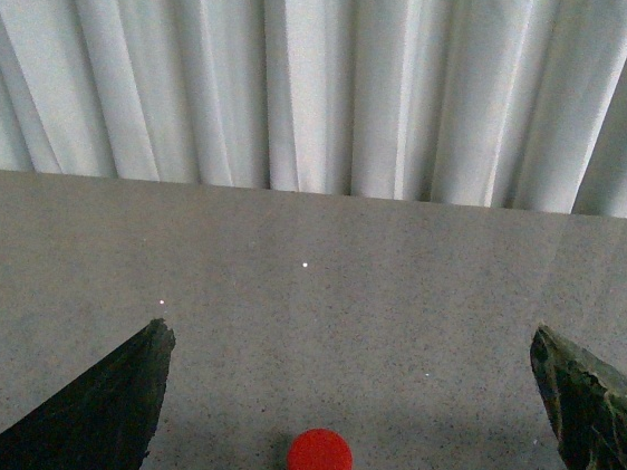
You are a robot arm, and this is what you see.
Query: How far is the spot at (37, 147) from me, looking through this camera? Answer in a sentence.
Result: I'd estimate 72.1 cm.
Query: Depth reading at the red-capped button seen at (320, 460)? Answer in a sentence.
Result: I'd estimate 25.3 cm.
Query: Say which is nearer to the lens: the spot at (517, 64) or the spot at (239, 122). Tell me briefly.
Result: The spot at (517, 64).
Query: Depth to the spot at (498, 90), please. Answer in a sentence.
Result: Its depth is about 59.2 cm.
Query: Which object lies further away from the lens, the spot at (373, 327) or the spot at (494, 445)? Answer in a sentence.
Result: The spot at (373, 327) is further away.
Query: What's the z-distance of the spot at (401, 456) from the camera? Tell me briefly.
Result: 33.1 cm from the camera.
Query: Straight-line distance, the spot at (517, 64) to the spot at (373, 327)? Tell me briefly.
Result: 39.4 cm or so.
